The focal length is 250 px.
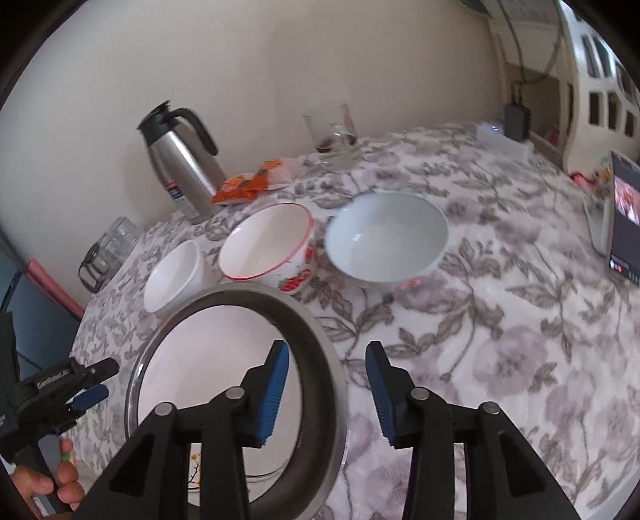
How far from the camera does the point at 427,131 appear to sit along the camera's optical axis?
0.417 m

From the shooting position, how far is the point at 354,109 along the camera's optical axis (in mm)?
444

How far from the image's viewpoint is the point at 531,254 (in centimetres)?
19.6

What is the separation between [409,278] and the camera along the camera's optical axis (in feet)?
0.580

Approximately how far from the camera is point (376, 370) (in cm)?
9.4

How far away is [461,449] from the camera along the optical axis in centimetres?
12.9

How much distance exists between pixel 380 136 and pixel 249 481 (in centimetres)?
58.7

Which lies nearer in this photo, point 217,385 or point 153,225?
point 217,385

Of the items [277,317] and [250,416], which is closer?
[250,416]

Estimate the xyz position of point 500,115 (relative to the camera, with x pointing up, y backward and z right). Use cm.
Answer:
(42.6, -39.4, 44.8)

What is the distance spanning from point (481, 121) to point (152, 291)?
77.1 cm

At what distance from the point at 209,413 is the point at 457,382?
17.8 centimetres

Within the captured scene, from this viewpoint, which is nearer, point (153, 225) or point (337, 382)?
point (337, 382)

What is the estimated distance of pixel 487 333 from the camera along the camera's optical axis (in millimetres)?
175

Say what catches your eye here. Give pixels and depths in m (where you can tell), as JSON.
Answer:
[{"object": "phone", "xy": [624, 216]}, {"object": "steel plate", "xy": [240, 294], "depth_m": 0.214}, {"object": "small white bowl", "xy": [176, 276], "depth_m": 0.335}, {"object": "strawberry-patterned bowl", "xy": [268, 240], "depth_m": 0.311}, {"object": "white plate", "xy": [208, 352], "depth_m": 0.216}, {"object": "pale blue bowl", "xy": [388, 236], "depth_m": 0.243}]

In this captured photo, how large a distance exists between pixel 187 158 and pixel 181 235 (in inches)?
6.96

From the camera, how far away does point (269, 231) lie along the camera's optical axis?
0.997 feet

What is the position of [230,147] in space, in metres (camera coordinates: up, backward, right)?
(0.327, -0.500, -0.228)
